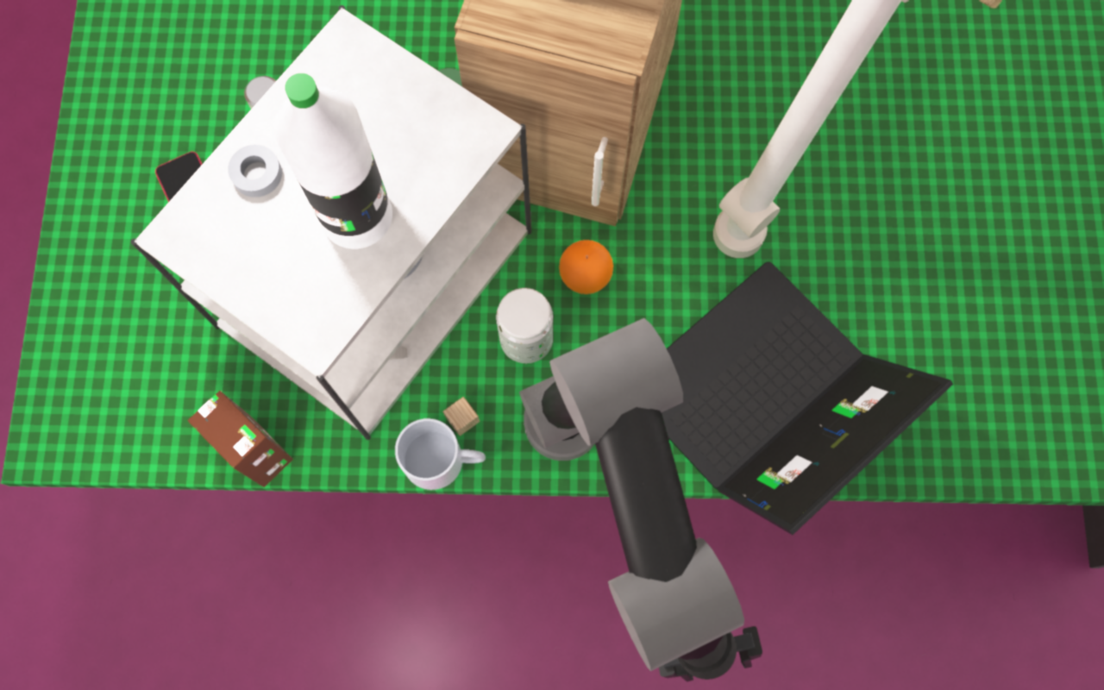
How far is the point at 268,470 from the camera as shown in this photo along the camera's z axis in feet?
5.170

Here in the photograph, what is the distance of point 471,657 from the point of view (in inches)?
93.83

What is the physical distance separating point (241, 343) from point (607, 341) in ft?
2.751

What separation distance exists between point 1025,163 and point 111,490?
1977mm

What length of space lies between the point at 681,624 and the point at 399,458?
0.683m

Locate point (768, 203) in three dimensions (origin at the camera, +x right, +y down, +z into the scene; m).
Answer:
(0.306, -0.199, 1.574)

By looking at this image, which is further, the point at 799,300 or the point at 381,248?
the point at 799,300

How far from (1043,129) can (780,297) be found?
1.710 ft

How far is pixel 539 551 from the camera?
2.446 meters

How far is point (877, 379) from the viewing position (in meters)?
1.584

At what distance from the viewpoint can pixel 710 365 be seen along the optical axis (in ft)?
5.418

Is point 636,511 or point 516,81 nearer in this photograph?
point 636,511

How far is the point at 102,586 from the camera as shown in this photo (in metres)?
2.429

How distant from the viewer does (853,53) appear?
1.276 metres

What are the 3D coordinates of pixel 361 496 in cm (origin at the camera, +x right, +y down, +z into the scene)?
(-42.4, 33.8, 248.2)

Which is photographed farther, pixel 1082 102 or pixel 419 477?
pixel 1082 102

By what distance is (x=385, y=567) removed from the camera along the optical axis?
2.437 meters
